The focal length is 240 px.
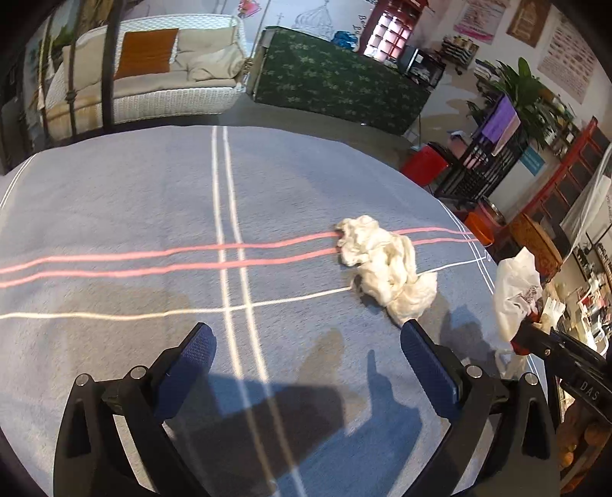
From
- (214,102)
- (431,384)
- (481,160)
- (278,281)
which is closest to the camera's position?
(431,384)

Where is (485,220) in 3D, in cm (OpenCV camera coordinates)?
(147.5, -30.8, 152.1)

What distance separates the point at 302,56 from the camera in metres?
1.420

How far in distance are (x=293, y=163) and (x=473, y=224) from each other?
5.489ft

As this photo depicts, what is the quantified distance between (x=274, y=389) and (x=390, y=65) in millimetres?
2936

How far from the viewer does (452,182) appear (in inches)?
54.23

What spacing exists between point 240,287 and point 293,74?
2.095m

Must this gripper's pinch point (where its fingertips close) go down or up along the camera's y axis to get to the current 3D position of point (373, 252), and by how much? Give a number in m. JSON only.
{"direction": "up", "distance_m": 0.038}

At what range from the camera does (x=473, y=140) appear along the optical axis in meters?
1.025

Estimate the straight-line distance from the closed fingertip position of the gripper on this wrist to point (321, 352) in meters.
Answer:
0.030

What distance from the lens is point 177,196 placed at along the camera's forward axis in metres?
0.176

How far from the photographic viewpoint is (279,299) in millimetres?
155

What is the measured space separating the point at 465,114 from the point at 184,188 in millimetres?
2778

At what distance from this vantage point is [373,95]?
190.3cm

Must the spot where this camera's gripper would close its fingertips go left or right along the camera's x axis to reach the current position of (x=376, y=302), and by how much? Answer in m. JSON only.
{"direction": "right", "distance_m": 0.055}

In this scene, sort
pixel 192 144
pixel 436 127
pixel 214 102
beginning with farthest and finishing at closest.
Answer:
pixel 436 127 > pixel 214 102 > pixel 192 144

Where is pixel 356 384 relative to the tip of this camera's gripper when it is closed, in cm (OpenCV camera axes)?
(3.2, 4.7, 0.3)

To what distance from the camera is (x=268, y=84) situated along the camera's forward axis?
5.146ft

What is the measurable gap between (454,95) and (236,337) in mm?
3001

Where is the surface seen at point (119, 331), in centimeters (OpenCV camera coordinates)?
(-11.1, 4.4, 10.1)

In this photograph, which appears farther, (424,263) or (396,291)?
(424,263)

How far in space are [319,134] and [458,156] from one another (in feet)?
3.319

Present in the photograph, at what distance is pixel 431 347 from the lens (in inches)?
3.18

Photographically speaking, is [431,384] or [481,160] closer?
[431,384]

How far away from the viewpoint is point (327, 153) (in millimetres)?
292

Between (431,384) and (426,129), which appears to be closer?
(431,384)

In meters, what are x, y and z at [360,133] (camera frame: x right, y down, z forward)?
(0.495, -1.155, 1.936)
